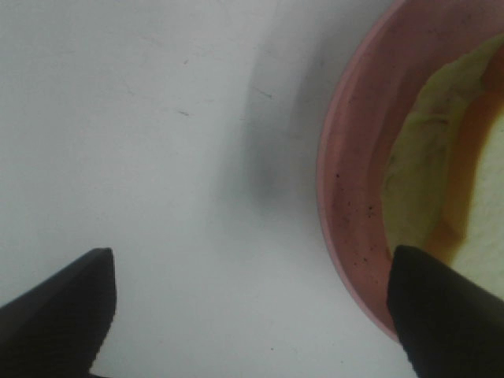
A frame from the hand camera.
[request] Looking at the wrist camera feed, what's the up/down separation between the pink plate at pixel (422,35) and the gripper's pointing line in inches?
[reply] up: 2.6 inches
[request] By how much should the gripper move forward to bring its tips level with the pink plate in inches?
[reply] 4.1 inches
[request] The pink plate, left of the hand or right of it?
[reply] right
